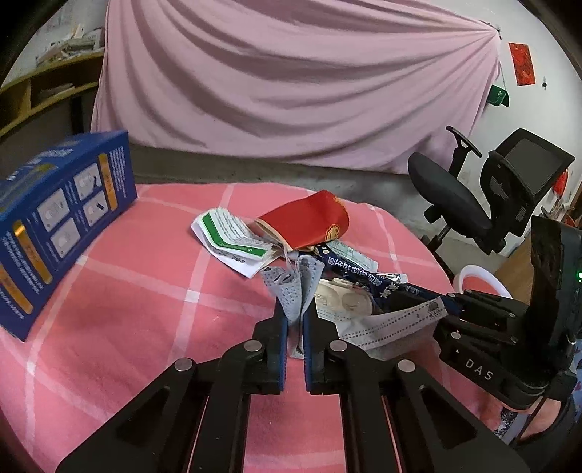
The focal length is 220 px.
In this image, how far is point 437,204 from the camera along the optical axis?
1.879 feet

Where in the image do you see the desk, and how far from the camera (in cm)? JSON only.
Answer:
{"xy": [119, 290], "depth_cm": 12.0}

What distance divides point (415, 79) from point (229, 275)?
109.3cm

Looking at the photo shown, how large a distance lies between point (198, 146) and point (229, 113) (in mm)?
196

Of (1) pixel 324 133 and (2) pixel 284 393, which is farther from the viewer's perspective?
(1) pixel 324 133

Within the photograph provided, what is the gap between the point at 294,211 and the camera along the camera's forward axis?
201 mm

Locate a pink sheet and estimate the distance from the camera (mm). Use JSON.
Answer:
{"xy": [291, 80], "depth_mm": 691}

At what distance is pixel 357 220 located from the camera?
0.938ft

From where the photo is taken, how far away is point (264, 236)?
189 mm

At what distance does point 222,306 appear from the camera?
144mm

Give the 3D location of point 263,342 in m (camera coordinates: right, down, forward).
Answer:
(-0.012, 0.038, 0.082)

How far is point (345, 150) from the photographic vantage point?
0.925 m

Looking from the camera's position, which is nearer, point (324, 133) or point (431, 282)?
point (431, 282)

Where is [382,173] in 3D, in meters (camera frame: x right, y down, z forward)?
(0.472, -0.384, 1.067)

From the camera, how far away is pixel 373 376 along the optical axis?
0.060 meters

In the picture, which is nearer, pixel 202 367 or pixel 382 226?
pixel 202 367

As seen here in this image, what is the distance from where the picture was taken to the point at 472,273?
33.3cm

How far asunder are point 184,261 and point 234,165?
3.189 ft

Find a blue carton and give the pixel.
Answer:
[55, 226]

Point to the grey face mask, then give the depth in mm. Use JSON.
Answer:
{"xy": [287, 287], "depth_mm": 106}

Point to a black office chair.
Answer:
(502,196)

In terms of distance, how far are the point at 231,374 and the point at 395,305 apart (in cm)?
14.3
